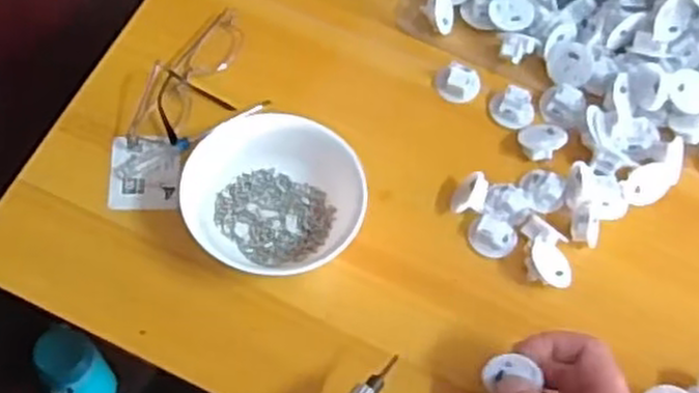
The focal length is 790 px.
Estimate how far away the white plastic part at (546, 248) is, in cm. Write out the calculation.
Endpoints: (538, 215), (552, 287)
Real span: about 4.9 cm
Span in pixels = sqrt((552 - 538)^2 + (287 - 215)^2) = 73 px
Depth = focal length * real span / span in pixels = 790 * 4.9 / 73 = 53.0 cm
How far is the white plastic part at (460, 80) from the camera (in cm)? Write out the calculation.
Endpoints: (434, 82), (481, 82)
Real span: about 3.5 cm
Span in pixels = 481 - 434 = 47 px
Depth = focal length * real span / span in pixels = 790 * 3.5 / 47 = 58.8 cm
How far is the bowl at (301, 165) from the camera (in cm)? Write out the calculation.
Endpoints: (178, 193), (368, 193)
Real span: about 12.7 cm
Span in pixels = 368 - 178 = 190 px
Depth = focal length * real span / span in pixels = 790 * 12.7 / 190 = 52.8 cm
